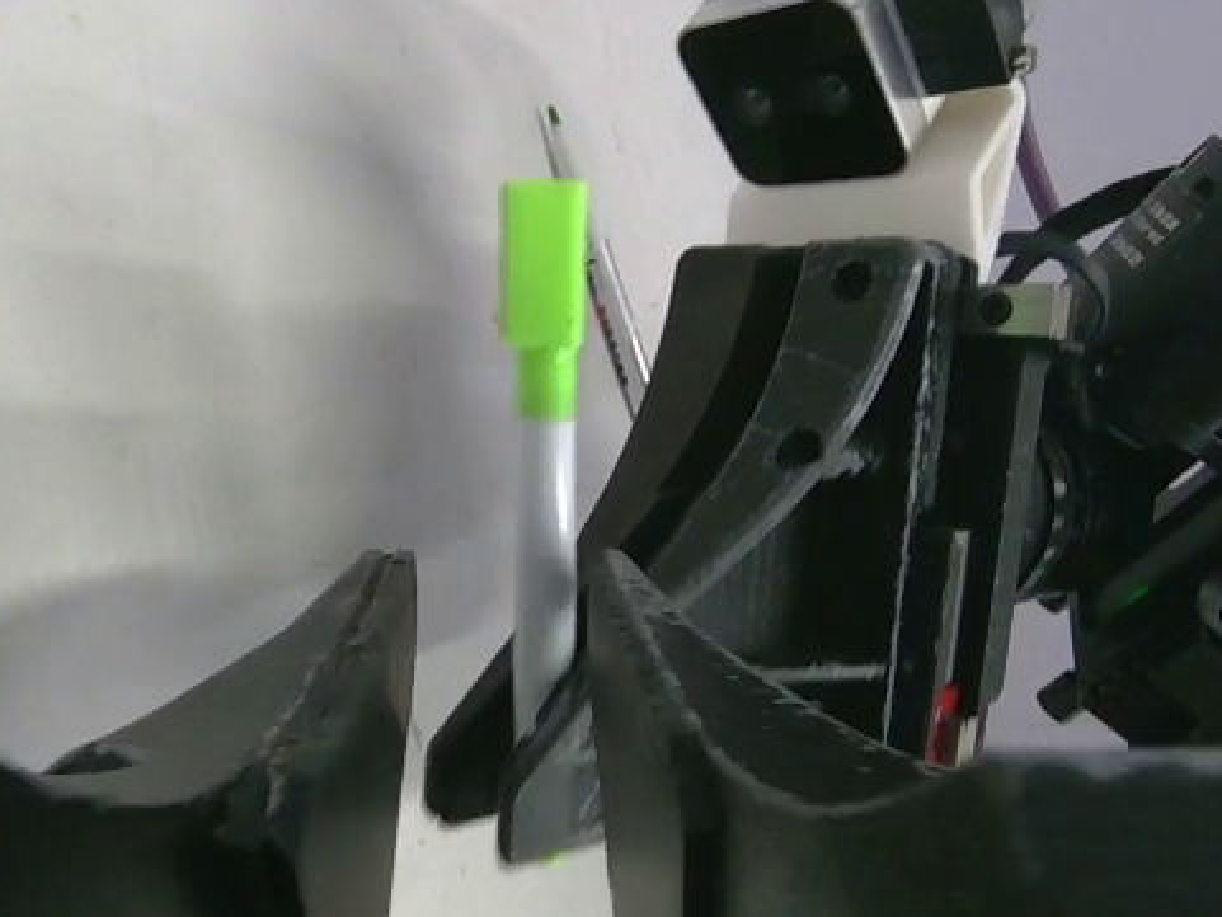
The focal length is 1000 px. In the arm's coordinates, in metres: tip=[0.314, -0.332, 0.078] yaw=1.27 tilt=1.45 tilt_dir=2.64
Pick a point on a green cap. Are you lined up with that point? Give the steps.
Green cap: pixel (544, 212)
Where the gripper would land if it went straight down: (499, 572)
Gap right in the picture ≈ -0.022 m (as if seen from straight overhead; perspective puts the point's pixel right of the landing spot)
Gap up in the picture ≈ 0.044 m
Picture right, in the arm's axes = (cos(yaw), sin(yaw)) = (cos(1.27), sin(1.27)) = (0.296, 0.955)
Picture up, in the arm's axes = (-sin(yaw), cos(yaw)) = (-0.955, 0.296)
Move = gap right × picture right + gap up × picture up = -0.022 × (0.296, 0.955) + 0.044 × (-0.955, 0.296) = (-0.049, -0.008) m
New position = tip + move = (0.314, -0.332) + (-0.049, -0.008) = (0.265, -0.340) m
Length of the move = √((-0.049)² + (-0.008)²) = 0.050 m
Lined up (within 0.02 m)? 0.050 ≥ 0.02, so no
